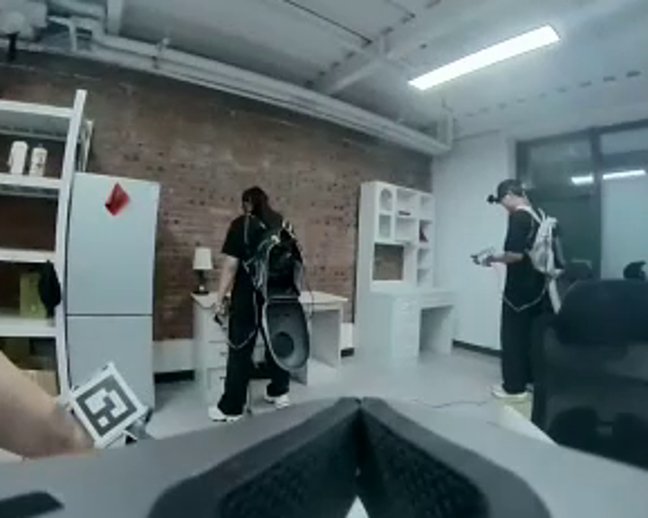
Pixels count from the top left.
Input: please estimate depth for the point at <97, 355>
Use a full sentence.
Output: The distance between the camera and the point at <97, 355> comes out to 190 cm.
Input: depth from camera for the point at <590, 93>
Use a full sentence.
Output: In this image, the depth of the point at <590, 93> is roughly 261 cm.
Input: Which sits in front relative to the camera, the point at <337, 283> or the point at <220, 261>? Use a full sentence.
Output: The point at <337, 283> and the point at <220, 261> differ in depth, and the closer of them is the point at <220, 261>.
